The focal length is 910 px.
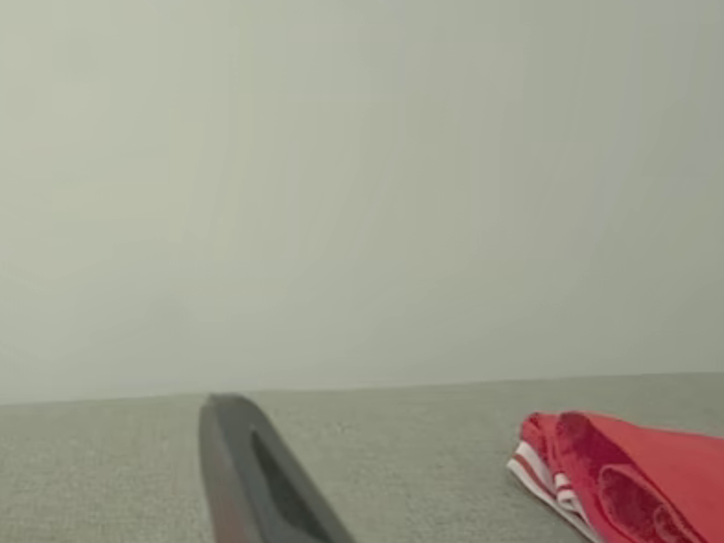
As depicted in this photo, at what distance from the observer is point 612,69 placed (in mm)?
603

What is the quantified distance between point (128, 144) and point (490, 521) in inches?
12.54

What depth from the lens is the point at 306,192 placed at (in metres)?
0.585

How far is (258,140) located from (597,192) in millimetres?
205

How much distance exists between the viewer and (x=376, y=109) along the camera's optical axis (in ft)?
1.903

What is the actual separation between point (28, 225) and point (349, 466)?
281 mm

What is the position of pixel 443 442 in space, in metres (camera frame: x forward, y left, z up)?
(0.421, -0.033, -0.075)

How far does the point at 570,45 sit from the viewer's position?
1.950 feet

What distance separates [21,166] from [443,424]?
0.294 m

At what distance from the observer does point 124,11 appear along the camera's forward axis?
0.532 m

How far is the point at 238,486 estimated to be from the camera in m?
0.093

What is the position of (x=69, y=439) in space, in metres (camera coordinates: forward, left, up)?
(0.403, 0.131, -0.078)

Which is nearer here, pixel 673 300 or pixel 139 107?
pixel 139 107

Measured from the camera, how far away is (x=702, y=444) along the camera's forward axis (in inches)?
14.18

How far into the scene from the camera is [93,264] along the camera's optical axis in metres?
0.570

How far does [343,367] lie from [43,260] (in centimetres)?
20.8

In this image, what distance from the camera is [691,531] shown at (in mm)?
301

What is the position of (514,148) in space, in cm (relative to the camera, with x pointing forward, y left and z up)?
(60.4, -8.5, 7.2)

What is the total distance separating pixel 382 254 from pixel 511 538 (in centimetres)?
28.0
